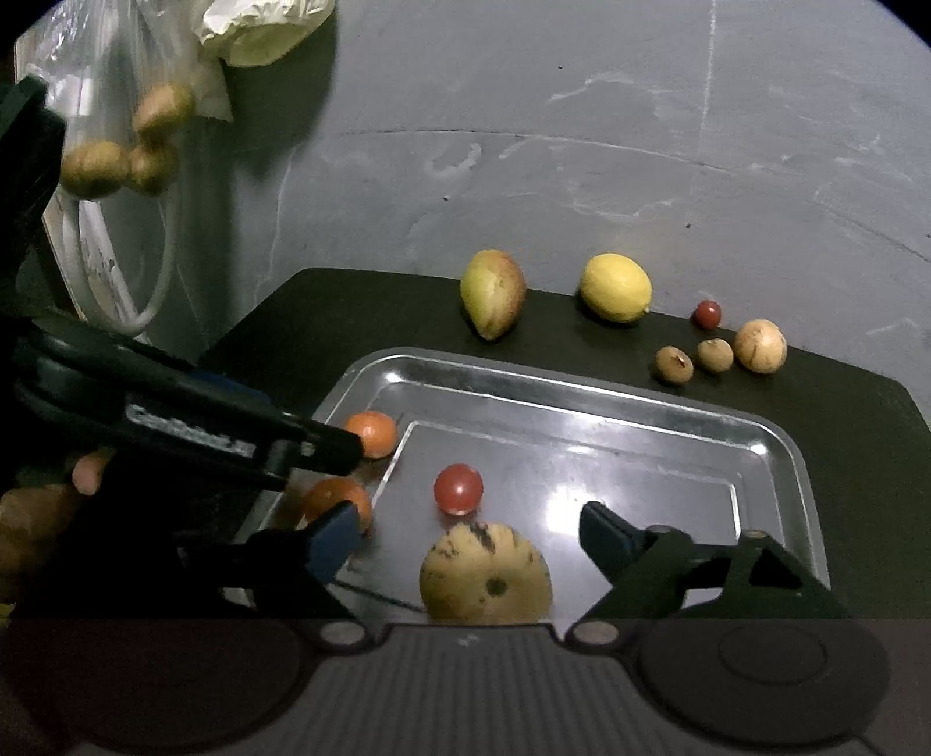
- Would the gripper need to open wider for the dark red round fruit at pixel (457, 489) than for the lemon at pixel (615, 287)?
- no
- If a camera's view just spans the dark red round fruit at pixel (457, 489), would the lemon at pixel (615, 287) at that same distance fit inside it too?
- no
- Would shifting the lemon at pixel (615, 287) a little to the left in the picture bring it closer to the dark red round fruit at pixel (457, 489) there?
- yes
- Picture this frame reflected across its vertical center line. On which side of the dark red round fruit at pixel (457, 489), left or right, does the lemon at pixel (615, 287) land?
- left
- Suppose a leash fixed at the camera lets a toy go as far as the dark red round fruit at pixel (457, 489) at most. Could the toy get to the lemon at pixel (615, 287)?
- no
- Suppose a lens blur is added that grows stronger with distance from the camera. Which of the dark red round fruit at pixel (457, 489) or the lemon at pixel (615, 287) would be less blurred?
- the dark red round fruit
